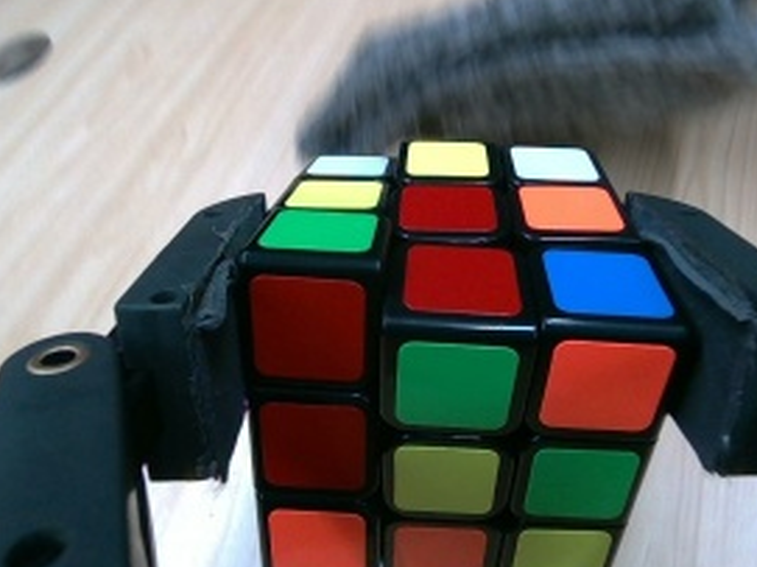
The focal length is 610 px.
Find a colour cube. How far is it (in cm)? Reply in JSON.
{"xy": [467, 328], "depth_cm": 7.6}
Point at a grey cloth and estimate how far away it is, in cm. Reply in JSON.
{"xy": [615, 40], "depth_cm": 19.5}
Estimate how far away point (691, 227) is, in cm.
9.0
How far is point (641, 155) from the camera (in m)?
0.24
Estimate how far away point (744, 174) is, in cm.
22.2
